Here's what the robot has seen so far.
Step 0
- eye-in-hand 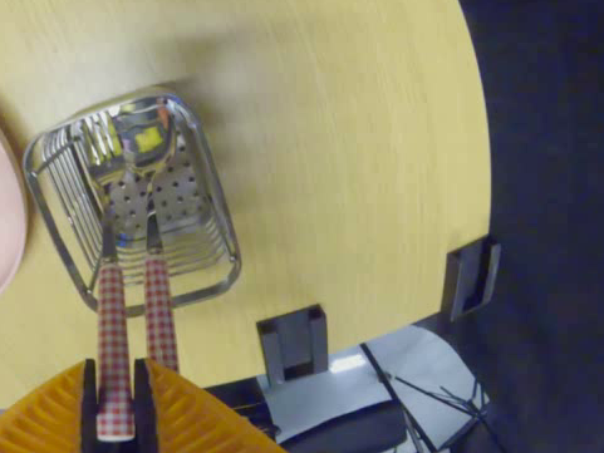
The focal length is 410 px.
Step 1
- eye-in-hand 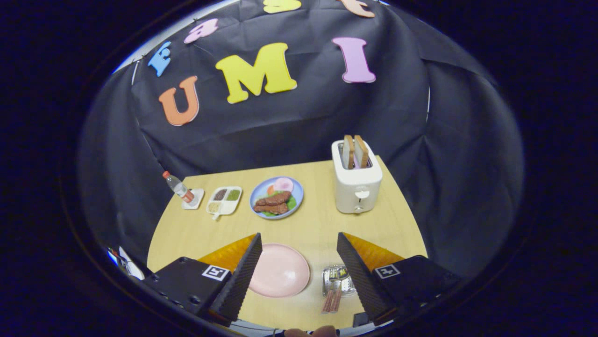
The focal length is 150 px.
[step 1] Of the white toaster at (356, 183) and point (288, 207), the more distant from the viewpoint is point (288, 207).
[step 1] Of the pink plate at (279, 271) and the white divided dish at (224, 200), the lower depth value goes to the pink plate.
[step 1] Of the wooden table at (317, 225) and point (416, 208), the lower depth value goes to the wooden table at (317, 225).
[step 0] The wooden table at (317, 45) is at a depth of 24.7 cm.
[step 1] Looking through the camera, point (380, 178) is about 34.2 cm away.
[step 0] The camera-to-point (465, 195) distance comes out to 34.7 cm.
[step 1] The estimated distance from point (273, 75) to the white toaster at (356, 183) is 59.2 cm.
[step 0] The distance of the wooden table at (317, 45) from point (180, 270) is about 20.2 cm.
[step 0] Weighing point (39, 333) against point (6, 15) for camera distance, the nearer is point (6, 15).
